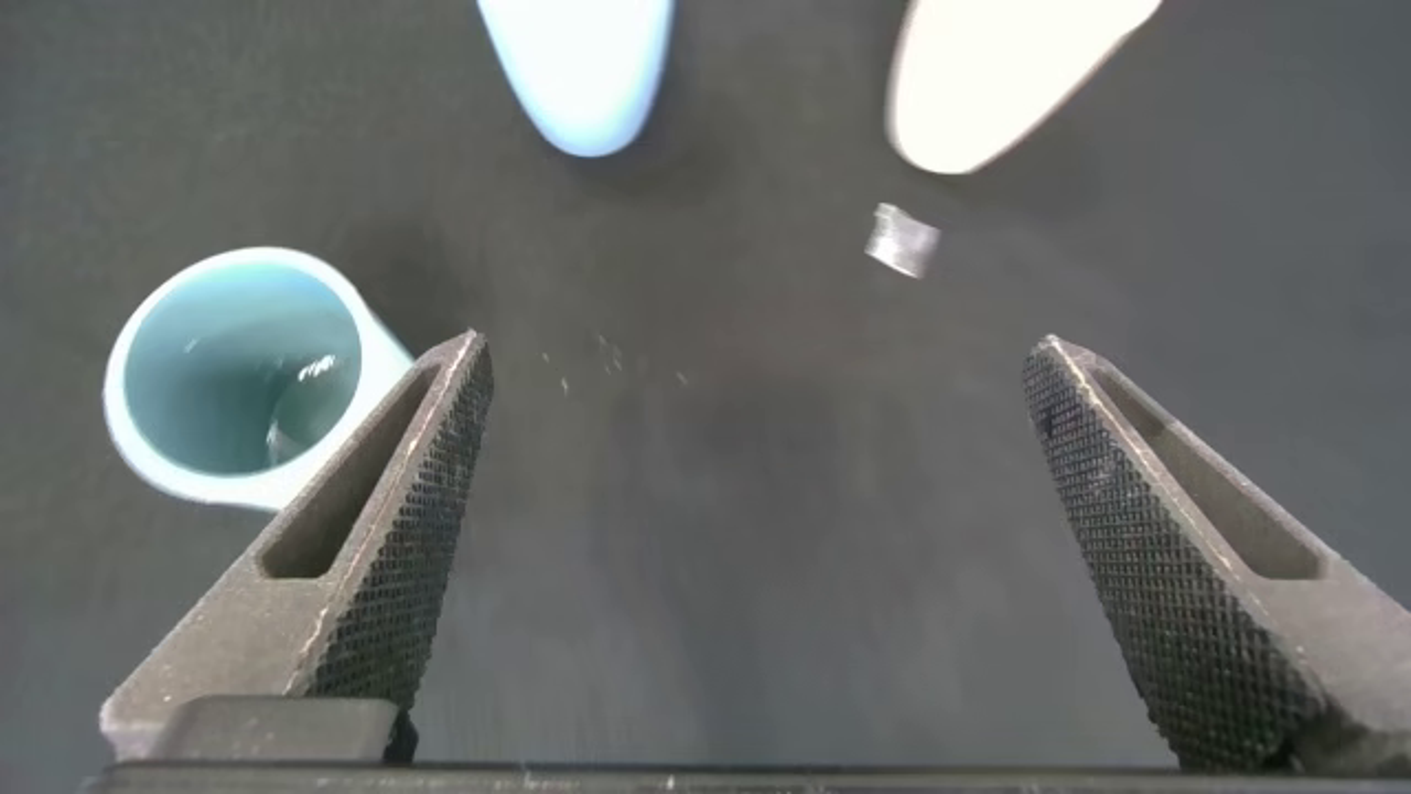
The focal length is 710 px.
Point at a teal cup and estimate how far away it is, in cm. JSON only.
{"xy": [221, 378], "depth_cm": 23.9}
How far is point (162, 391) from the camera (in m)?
0.210
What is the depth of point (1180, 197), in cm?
34.4
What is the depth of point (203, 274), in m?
0.202
